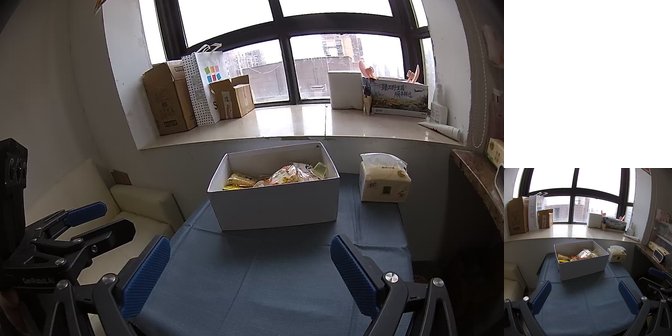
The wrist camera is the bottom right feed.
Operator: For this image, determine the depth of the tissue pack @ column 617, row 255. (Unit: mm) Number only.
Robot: 583
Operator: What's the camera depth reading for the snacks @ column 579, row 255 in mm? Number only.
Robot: 486
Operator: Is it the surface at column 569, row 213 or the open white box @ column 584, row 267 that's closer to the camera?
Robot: open white box @ column 584, row 267
